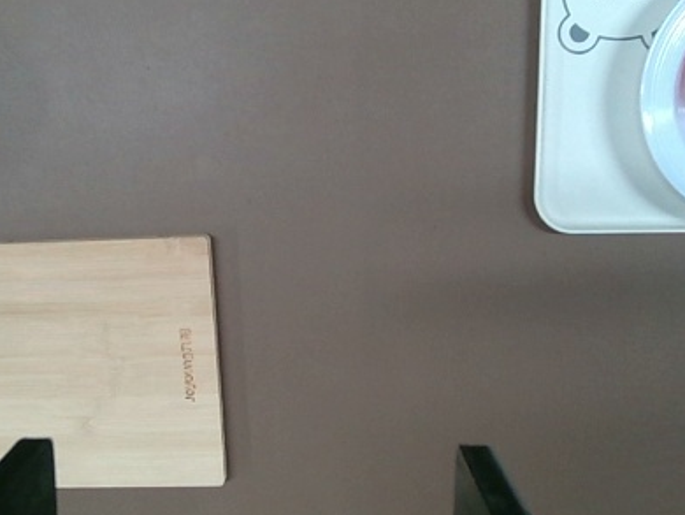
Question: So how far away from us is the point at (197, 457) in this picture? Roughly is fine.
Answer: From the look of it, the point at (197, 457) is 0.64 m from the camera.

Question: What's the camera depth reading for the point at (211, 174)? Roughly is fine.
Answer: Looking through the camera, the point at (211, 174) is about 0.60 m away.

Question: does the point at (350, 268) exceed 0.3 m in distance from the camera
(Y/N)
Answer: Y

Question: How far away does the point at (652, 276) sit from the point where this was shot? Roughly is fine.
Answer: The point at (652, 276) lies at roughly 0.63 m from the camera.

Question: How far does the camera sit from the point at (441, 329)? Roughly is fine.
Answer: Relative to the camera, the point at (441, 329) sits at a depth of 0.63 m.

Question: Depth to the point at (118, 282), please. Roughly is fine.
Answer: The estimated depth of the point at (118, 282) from the camera is 0.61 m.

Question: How much distance separates the camera from the point at (345, 130)? Roughly is fine.
Answer: From the viewpoint of this photo, the point at (345, 130) is 0.60 m away.

